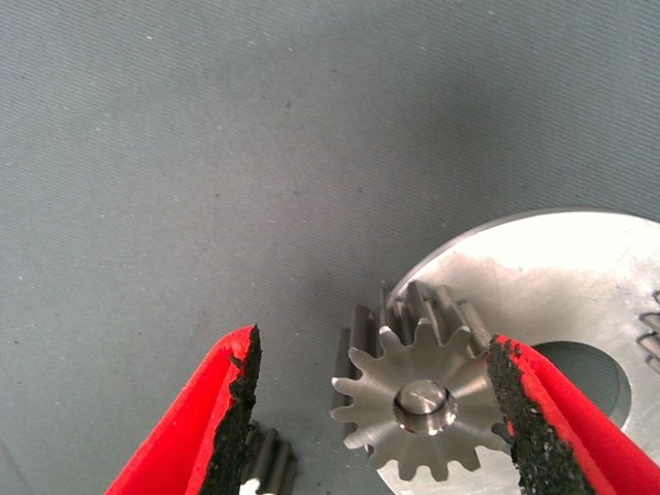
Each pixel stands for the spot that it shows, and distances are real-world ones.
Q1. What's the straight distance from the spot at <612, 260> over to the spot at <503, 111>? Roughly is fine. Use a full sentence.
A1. Measured point to point, the spot at <612, 260> and the spot at <503, 111> are 56 mm apart.

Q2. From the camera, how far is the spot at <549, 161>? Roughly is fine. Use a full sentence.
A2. By my estimate, the spot at <549, 161> is 124 mm from the camera.

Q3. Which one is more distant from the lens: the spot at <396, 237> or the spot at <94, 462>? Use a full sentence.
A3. Given the spot at <396, 237> and the spot at <94, 462>, the farther one from the lens is the spot at <94, 462>.

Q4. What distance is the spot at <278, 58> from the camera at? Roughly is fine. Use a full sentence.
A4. From where the picture was taken, the spot at <278, 58> is about 122 mm away.

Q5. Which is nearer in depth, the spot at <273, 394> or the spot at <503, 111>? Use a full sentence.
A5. The spot at <273, 394> and the spot at <503, 111> differ in depth, and the closer of them is the spot at <503, 111>.

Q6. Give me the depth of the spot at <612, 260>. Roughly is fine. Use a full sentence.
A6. The spot at <612, 260> has a depth from the camera of 122 mm.

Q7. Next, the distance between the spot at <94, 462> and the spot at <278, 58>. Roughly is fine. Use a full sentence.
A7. The spot at <278, 58> lies at a distance from the spot at <94, 462> of about 188 mm.

